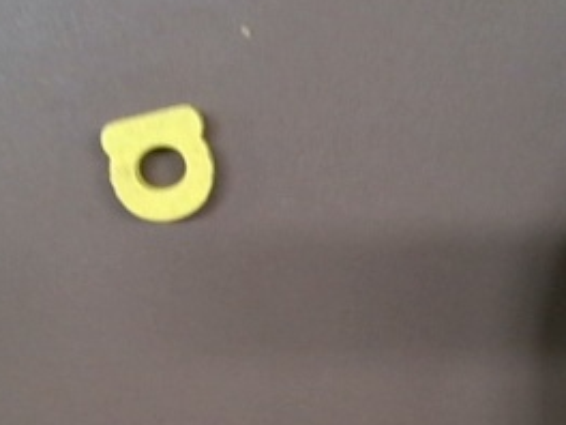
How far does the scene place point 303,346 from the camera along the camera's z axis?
0.686 ft

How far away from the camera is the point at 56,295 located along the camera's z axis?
0.683ft

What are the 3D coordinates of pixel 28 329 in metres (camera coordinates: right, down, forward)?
(-0.065, 0.030, 0.209)

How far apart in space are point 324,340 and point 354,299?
1.3 cm

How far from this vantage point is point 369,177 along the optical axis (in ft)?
0.673

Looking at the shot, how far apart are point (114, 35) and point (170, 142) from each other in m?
0.029

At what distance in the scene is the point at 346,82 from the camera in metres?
0.203

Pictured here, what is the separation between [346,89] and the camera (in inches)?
8.01

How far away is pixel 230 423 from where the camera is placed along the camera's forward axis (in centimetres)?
21.1

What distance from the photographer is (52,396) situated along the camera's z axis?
21.1 cm

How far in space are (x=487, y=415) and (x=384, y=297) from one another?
1.63 inches

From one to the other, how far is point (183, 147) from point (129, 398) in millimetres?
66

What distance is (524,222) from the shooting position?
0.674ft

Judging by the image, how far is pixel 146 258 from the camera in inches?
8.16

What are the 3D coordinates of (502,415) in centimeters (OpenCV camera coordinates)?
(5.7, 5.2, 21.0)

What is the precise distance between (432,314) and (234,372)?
52mm

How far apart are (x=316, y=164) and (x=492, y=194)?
1.71 inches

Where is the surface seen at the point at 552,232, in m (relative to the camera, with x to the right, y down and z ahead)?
(0.066, 0.005, 0.205)
